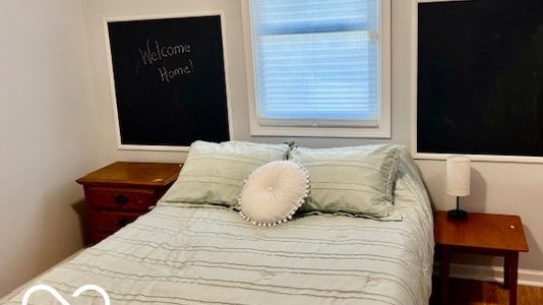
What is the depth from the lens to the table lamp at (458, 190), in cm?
248.2
